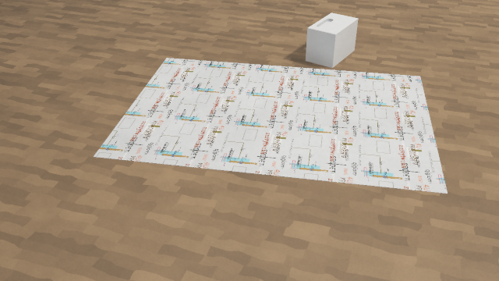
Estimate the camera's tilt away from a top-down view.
~57 degrees
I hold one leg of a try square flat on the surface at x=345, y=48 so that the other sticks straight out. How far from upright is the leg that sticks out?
~90 degrees
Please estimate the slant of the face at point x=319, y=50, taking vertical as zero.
~0 degrees
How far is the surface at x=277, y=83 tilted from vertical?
~90 degrees
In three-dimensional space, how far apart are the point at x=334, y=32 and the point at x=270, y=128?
~16.2 cm
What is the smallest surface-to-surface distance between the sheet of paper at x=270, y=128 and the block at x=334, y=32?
~0.5 cm
